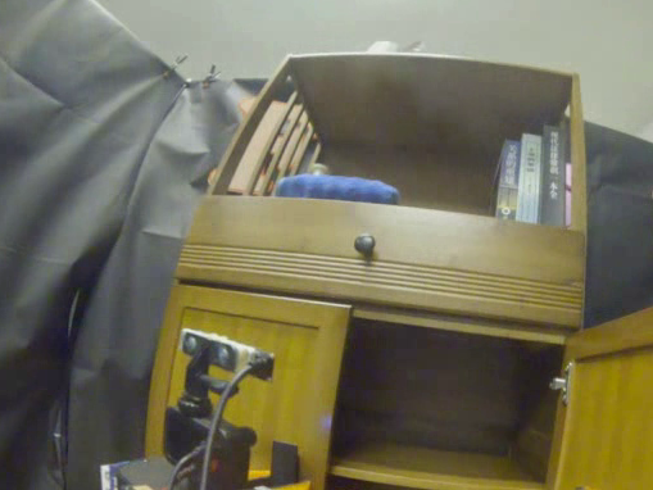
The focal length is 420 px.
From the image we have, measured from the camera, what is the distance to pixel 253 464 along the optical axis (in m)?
0.441

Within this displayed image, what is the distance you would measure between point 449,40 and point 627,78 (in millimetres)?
1102

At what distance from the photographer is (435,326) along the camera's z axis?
0.459m

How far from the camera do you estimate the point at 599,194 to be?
897mm

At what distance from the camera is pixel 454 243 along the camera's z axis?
0.495m

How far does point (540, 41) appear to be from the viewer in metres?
1.872

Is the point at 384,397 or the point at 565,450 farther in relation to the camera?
the point at 384,397

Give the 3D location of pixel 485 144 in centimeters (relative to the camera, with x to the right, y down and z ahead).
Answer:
(35.5, -28.5, 90.6)

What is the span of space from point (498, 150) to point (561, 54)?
167.2 cm

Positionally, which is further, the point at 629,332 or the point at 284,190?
the point at 284,190

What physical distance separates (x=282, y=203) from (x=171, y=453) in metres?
0.383

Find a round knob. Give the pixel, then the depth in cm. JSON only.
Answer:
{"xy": [364, 243], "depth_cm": 49.9}

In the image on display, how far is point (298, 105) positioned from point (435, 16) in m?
1.607

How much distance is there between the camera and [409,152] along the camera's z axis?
39.73 inches

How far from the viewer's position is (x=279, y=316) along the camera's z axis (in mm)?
510

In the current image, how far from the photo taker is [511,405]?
712 millimetres

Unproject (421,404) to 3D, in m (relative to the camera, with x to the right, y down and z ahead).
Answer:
(0.183, 0.367, 0.760)
